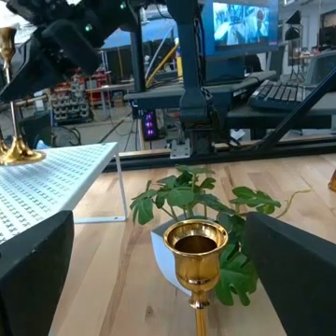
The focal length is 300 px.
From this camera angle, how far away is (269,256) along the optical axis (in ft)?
0.31

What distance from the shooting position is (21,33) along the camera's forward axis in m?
0.33

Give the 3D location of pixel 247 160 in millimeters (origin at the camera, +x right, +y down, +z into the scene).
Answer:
(194, -17, 775)

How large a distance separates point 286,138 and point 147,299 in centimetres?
66.1

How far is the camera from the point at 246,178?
2.235 ft

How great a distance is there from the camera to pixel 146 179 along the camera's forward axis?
0.72 meters

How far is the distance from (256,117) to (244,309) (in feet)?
2.73

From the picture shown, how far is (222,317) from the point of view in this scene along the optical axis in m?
0.32

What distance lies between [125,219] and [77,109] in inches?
148.97

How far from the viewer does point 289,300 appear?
8.6cm

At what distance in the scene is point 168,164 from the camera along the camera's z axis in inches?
31.31

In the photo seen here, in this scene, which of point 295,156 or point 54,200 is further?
point 295,156

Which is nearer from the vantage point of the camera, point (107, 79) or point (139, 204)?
point (139, 204)

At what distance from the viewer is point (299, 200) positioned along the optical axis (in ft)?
1.88

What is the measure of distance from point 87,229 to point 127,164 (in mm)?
311

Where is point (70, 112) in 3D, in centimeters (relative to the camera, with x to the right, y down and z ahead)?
(-132.3, -75.2, 397.4)

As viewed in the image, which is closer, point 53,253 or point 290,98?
point 53,253

